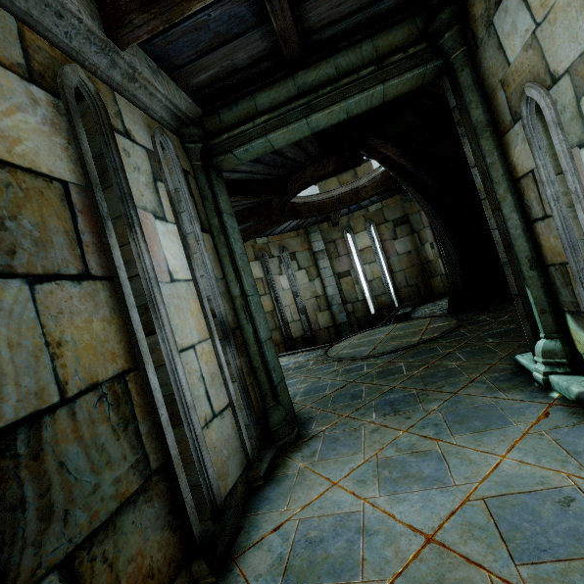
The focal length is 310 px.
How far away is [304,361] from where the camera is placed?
813 centimetres

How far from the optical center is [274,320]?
1134cm

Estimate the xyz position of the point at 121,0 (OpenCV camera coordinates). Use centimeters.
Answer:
(-136, -233, 250)

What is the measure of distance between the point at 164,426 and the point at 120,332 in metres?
0.68

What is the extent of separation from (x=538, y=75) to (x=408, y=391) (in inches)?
137

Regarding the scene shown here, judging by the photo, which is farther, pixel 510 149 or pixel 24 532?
pixel 510 149

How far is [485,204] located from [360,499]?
3.23 m

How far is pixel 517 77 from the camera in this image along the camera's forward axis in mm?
2572

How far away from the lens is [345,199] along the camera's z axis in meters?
9.59

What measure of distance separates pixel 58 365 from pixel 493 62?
13.4ft

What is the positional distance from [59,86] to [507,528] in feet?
13.0

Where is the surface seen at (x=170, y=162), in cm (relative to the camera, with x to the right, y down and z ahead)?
(-130, -138, 333)

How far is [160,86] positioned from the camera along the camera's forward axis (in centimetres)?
322

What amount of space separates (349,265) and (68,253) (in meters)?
11.2

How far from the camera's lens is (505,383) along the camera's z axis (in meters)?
3.52

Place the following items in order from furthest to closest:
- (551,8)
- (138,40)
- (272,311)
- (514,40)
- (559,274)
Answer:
1. (272,311)
2. (559,274)
3. (138,40)
4. (514,40)
5. (551,8)

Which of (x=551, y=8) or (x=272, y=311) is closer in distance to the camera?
(x=551, y=8)

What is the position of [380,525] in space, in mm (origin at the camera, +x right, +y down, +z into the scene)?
(592, 1556, 2100)

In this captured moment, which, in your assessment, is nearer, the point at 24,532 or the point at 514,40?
the point at 24,532

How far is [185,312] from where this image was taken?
278cm

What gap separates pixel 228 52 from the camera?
340 centimetres

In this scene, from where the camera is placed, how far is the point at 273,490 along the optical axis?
9.45 feet

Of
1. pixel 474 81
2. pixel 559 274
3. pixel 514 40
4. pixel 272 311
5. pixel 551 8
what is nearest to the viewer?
pixel 551 8
